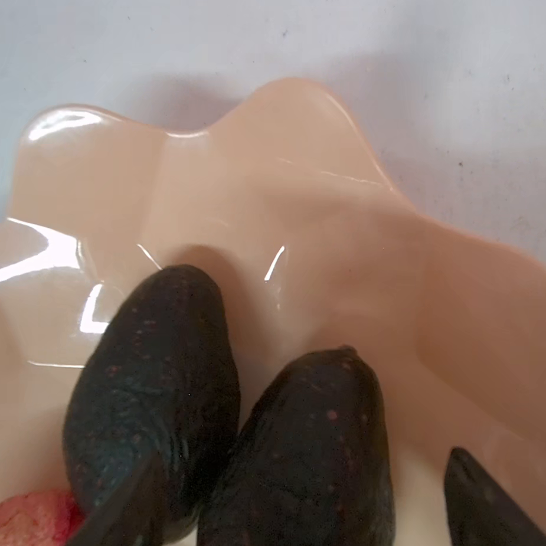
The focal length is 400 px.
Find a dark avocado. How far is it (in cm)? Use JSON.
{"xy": [299, 513], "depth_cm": 11.1}
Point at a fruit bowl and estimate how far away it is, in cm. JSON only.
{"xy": [264, 198], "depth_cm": 16.0}
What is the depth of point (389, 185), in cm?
13.6
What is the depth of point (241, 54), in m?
0.22
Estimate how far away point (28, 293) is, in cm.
17.3
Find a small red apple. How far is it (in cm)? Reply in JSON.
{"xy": [12, 543], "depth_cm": 12.9}
